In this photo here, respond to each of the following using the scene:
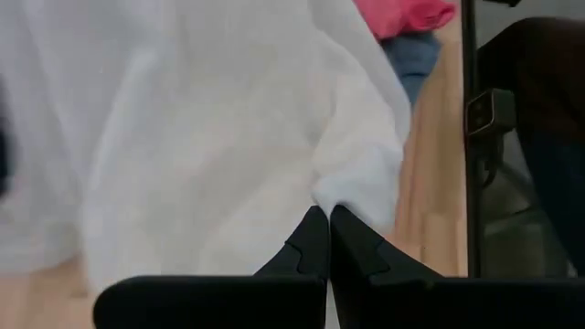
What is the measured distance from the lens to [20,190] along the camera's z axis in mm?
285

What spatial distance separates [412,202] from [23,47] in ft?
1.34

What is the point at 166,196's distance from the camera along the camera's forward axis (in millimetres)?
257

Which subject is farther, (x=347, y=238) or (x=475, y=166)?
(x=475, y=166)

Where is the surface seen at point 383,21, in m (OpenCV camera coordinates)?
(0.099, -0.164, 0.330)

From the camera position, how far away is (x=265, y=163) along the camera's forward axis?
0.26 m

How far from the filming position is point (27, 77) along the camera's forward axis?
0.26 metres

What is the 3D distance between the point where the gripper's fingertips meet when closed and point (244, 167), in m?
0.16

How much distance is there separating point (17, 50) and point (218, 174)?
0.673 ft

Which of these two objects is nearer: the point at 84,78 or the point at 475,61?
the point at 84,78

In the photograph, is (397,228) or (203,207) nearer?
(203,207)

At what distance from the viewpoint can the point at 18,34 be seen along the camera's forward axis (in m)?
0.25

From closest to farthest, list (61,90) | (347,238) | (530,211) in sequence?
(347,238), (61,90), (530,211)

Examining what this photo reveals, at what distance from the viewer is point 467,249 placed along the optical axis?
12.97 inches

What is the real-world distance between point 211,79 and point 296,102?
84mm

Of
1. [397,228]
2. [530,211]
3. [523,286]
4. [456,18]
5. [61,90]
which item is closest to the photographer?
[523,286]

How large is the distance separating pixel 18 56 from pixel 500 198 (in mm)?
1225

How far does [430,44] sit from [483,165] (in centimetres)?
15.7

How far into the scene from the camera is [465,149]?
1.184 ft

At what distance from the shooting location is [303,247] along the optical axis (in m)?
0.07

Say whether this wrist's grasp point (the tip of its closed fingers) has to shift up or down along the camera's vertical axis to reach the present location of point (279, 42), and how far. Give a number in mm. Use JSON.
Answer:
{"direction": "up", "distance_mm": 127}

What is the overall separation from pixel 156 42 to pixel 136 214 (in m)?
0.15

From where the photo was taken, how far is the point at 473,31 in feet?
1.35

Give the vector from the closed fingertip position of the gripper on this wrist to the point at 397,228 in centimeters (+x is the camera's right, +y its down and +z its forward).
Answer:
(10.5, 5.0, 22.3)

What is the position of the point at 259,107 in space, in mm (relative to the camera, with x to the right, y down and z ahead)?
(-32, -54, 264)

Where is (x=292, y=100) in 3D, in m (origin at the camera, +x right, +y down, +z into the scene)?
(-0.002, -0.058, 0.253)

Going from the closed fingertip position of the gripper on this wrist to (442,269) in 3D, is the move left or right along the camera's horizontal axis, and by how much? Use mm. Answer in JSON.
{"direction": "right", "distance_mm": 152}
